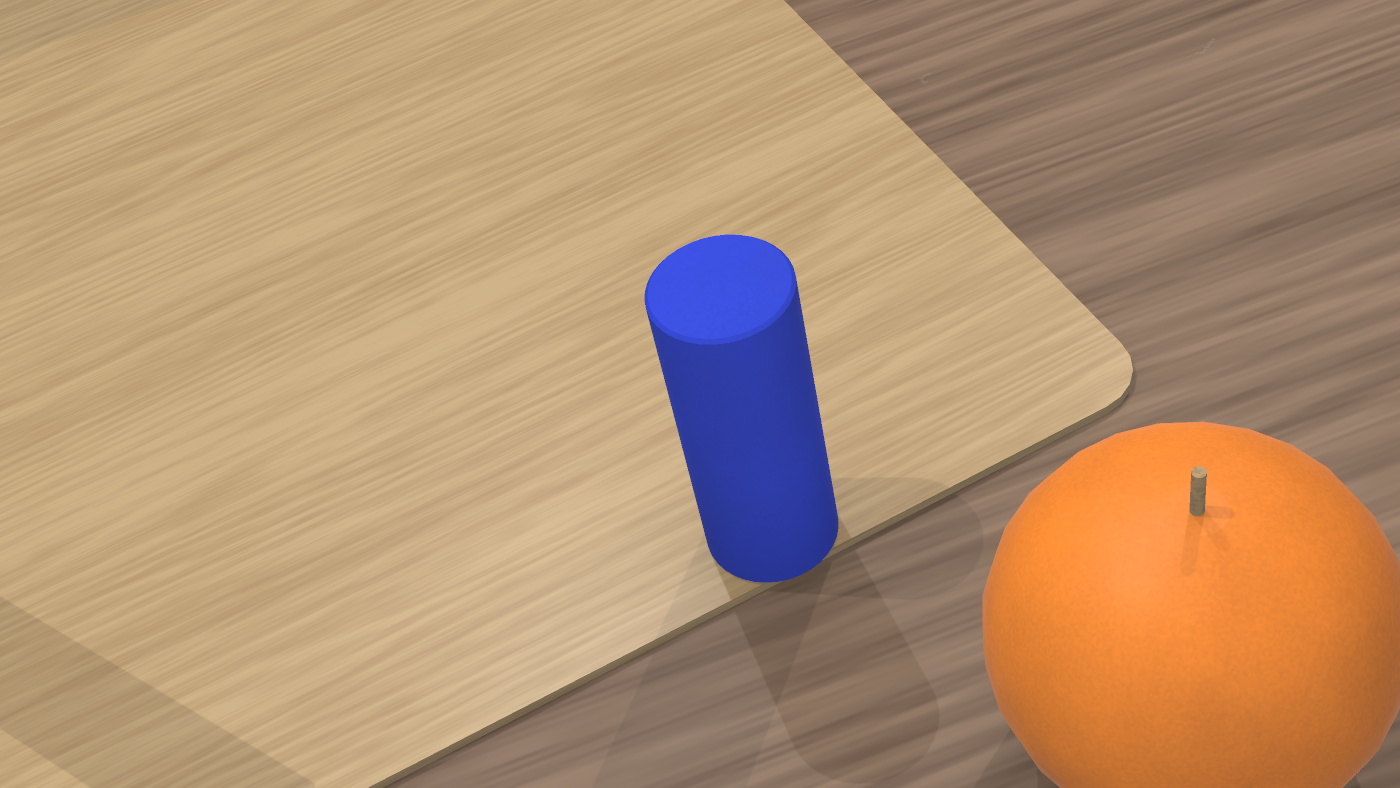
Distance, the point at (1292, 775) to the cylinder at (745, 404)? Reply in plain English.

The actual distance between the point at (1292, 775) and the cylinder at (745, 404) is close to 11.8 centimetres.

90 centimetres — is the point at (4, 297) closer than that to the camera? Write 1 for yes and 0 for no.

1

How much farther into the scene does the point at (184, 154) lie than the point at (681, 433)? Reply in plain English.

The extra depth of the point at (184, 154) over the point at (681, 433) is 15.6 centimetres.

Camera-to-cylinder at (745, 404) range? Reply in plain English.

The cylinder at (745, 404) sits 36.2 centimetres from the camera.

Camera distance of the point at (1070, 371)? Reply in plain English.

From the viewpoint of this photo, the point at (1070, 371) is 43.1 centimetres away.

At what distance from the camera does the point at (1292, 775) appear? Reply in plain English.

From where the picture was taken, the point at (1292, 775) is about 31.4 centimetres away.

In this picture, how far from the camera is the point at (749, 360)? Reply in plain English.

The image puts the point at (749, 360) at a depth of 35.4 centimetres.

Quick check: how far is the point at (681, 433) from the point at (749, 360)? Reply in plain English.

The estimated distance from the point at (749, 360) to the point at (681, 433) is 3.2 centimetres.

